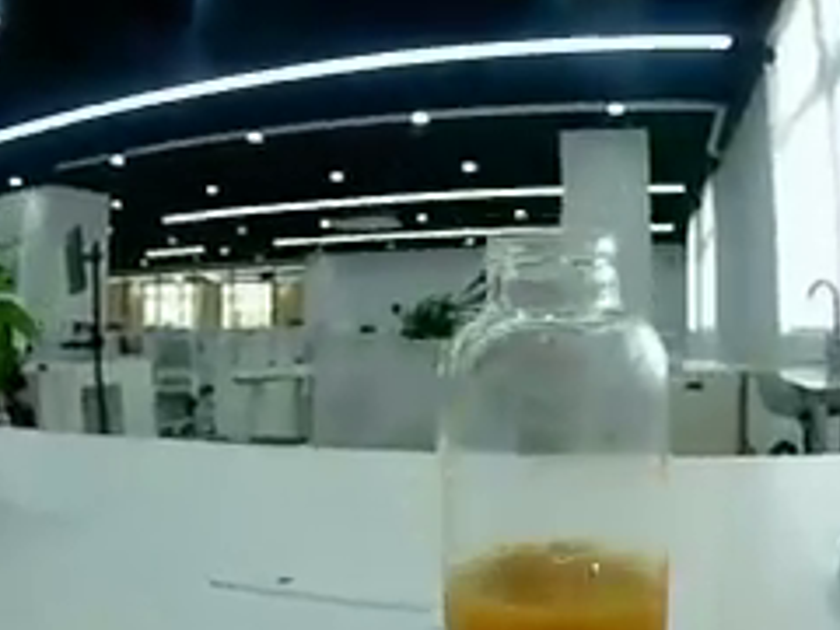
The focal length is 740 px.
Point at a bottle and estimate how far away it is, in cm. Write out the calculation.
Pixel: (551, 414)
Endpoints: (446, 575), (666, 575)
Size in pixels = 666 - 446 = 220 px
Actual size ~ 6.0 cm
Depth = focal length * actual size / size in pixels = 740 * 6.0 / 220 = 20.2 cm
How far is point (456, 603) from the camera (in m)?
0.197
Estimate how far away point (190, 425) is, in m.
4.621
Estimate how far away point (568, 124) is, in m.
4.971
